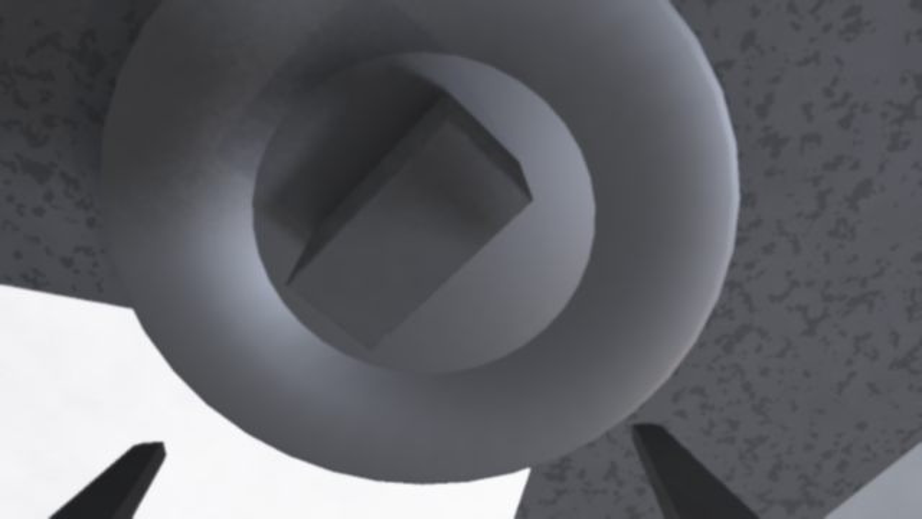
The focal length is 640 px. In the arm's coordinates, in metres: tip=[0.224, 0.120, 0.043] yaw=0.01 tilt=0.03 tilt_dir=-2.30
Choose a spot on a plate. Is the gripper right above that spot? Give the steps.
Plate: at (517, 320)
Where the gripper would land: (417, 287)
Error right in the picture ≈ 0.035 m
Error up in the picture ≈ -0.037 m
Picture right, in the arm's axes = (cos(yaw), sin(yaw)) = (cos(0.01), sin(0.01)) = (1.000, 0.010)
Picture up, in the arm's axes = (-sin(yaw), cos(yaw)) = (-0.010, 1.000)
Move = error right * picture right + error up * picture up = 0.035 * (1.000, 0.010) + (-0.037) * (-0.010, 1.000) = (0.035, -0.037) m
Target = tip + move = (0.224, 0.120) + (0.035, -0.037) = (0.259, 0.083) m
Distance to move = sqrt(0.035^2 + (-0.037)^2) = 0.051 m
Lined up (within 0.02 m)? 0.051 >= 0.02, so no
